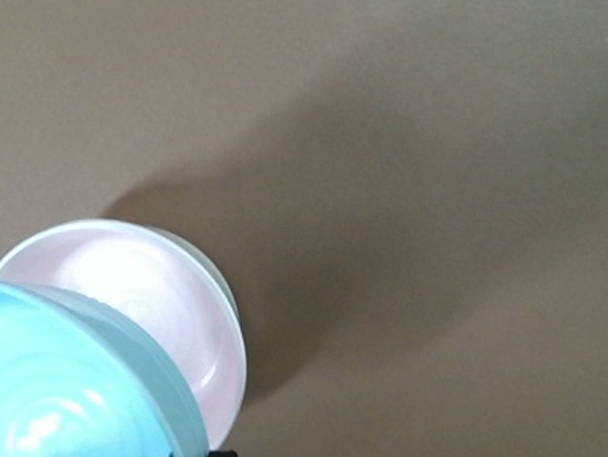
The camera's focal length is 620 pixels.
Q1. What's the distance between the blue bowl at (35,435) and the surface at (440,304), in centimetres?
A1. Roughly 17.6 centimetres

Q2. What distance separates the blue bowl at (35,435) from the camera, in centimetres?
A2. Roughly 18.1 centimetres

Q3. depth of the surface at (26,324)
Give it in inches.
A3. Roughly 6.9 inches

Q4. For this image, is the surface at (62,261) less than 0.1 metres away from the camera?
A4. No

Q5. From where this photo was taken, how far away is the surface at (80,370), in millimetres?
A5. Roughly 178 millimetres

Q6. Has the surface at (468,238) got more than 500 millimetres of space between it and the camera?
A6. No

